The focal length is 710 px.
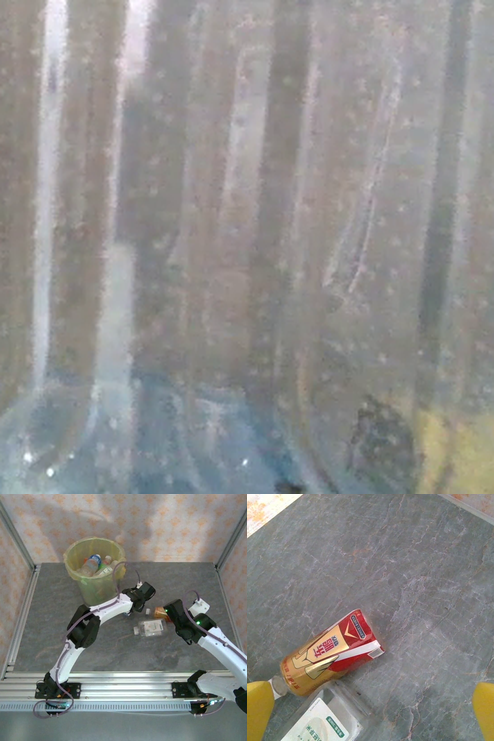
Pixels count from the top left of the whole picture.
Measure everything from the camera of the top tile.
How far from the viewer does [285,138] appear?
14.5cm

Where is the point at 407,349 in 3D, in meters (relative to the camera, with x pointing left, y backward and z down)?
(-0.029, -0.140, 0.019)

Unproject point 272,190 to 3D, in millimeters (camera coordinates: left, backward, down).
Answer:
(-5, -145, -12)

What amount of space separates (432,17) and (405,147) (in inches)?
1.05

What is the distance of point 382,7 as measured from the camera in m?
0.14

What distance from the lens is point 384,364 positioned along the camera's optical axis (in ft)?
0.46

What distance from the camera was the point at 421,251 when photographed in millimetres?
142

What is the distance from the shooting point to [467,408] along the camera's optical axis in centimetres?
14.0

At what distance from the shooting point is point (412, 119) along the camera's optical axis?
0.14 m

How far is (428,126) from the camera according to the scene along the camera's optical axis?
0.468 feet

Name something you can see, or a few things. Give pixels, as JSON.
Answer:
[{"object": "clear ribbed bottle", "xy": [219, 198]}]

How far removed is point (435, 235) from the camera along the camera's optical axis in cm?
14.2
